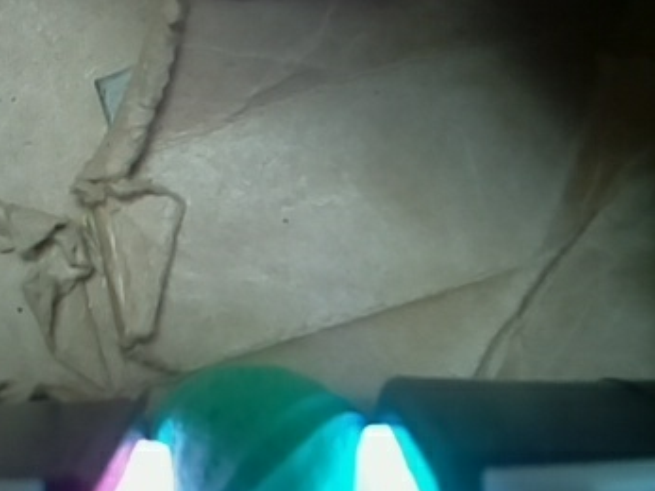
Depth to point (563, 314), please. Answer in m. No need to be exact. 0.08 meters
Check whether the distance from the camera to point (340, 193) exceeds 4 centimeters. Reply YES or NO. YES
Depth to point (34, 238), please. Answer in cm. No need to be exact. 7 centimeters
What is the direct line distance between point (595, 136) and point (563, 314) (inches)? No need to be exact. 1 inch
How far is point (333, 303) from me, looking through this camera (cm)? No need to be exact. 8 centimeters
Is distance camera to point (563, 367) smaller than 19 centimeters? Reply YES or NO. YES
